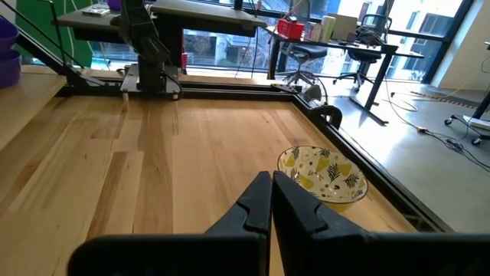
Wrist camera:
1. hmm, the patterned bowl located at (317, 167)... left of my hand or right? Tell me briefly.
For the patterned bowl located at (317, 167), it's right.
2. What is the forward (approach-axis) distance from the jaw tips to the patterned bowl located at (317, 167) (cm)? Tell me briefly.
Roughly 24.9 cm ahead of the tips.
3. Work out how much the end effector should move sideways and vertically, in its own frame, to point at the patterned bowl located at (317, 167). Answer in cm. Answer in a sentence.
Move the gripper 9.4 cm to the right and 11.9 cm down.
